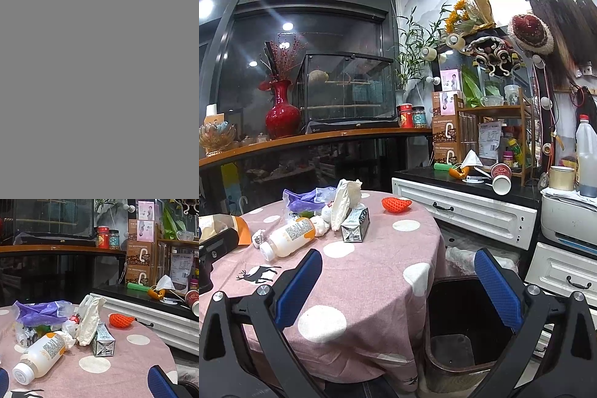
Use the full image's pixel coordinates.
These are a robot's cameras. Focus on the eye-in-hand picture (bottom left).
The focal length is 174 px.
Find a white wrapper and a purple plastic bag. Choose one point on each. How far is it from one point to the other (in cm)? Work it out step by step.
White wrapper: pixel (87, 321), depth ≈ 41.6 cm
Purple plastic bag: pixel (41, 313), depth ≈ 43.6 cm
Offset across the image ≈ 11.9 cm
Depth offset = 43.6 - 41.6 = 2.0 cm
Distance = sqrt(offset across the image^2 + depth offset^2) = sqrt(11.9^2 + 2.0^2) = 12.1 cm
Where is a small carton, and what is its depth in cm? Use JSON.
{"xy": [102, 341], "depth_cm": 39.3}
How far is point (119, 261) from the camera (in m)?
1.227
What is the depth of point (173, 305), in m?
0.728
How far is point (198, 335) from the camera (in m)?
0.616
